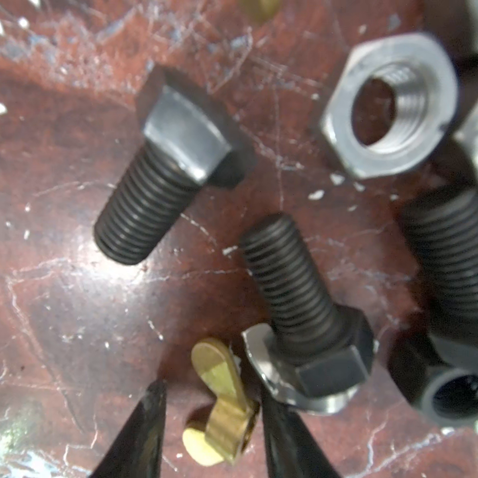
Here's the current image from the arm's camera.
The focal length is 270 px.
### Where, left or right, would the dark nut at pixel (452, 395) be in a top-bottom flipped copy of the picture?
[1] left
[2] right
2

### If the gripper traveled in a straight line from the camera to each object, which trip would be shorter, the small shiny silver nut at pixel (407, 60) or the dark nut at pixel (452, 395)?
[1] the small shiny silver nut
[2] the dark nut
1

